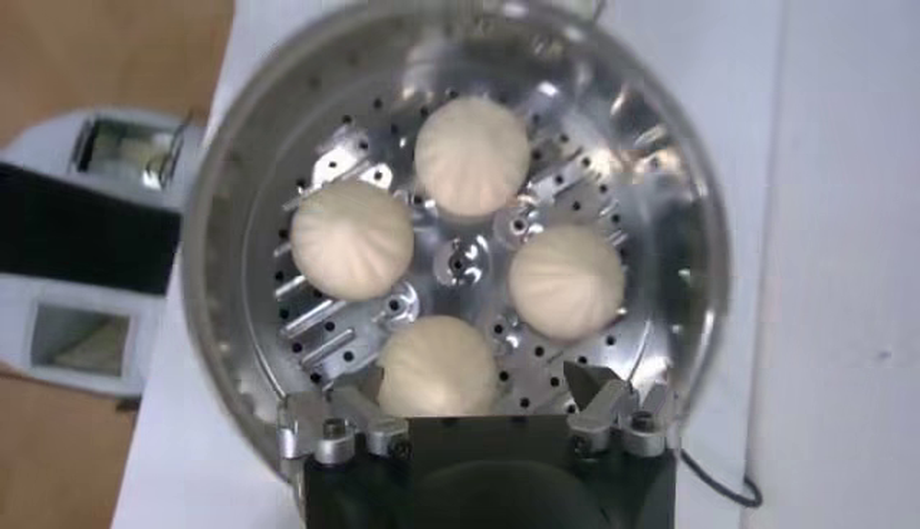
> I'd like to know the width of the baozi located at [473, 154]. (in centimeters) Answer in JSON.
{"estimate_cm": 7.3}
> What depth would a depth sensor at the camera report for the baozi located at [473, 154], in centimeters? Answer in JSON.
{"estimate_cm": 28.7}
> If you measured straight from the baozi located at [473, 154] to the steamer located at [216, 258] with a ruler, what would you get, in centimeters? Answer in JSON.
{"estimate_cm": 16.0}
